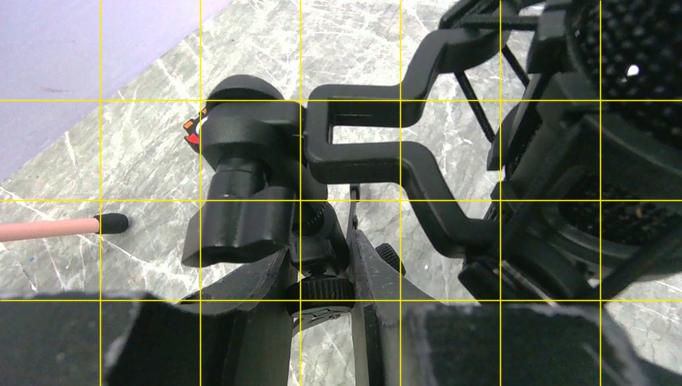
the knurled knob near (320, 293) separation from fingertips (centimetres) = 4.8
